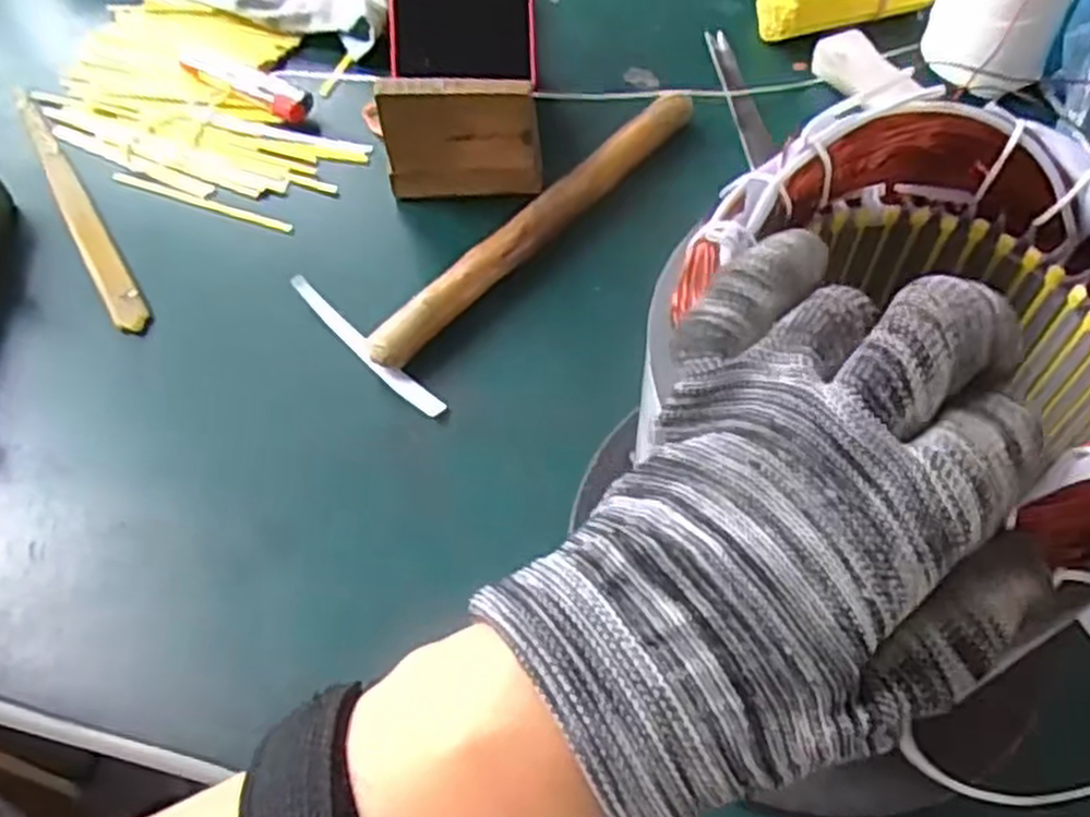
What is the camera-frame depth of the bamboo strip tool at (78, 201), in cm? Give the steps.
Opposite edges: (18, 91), (140, 335)
True span across the view ≈ 14.9 cm
Span in pixels = √((140 - 18)² + (335 - 91)²) = 273 px
Focal length ≈ 870 px
Distance = focal length · true span / span in pixels = 870 · 14.9 / 273 = 47.5 cm
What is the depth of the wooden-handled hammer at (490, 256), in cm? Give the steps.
Opposite edges: (303, 302), (691, 110)
True span across the view ≈ 23.4 cm
Span in pixels = √((691 - 303)² + (302 - 110)²) = 433 px
Distance = focal length · true span / span in pixels = 870 · 23.4 / 433 = 47.0 cm
